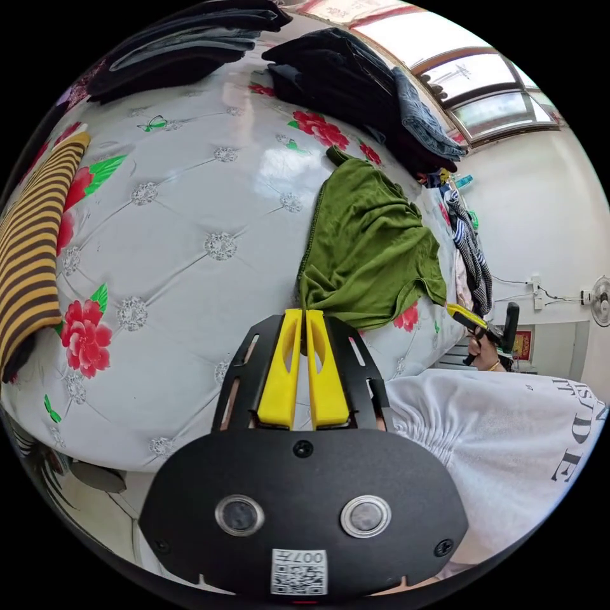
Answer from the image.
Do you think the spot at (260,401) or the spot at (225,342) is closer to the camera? The spot at (260,401).
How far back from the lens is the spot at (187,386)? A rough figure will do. 0.16m.
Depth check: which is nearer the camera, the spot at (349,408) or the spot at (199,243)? The spot at (349,408).
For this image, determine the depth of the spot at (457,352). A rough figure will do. 1.59m.
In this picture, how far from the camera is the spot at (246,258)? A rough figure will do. 0.21m.
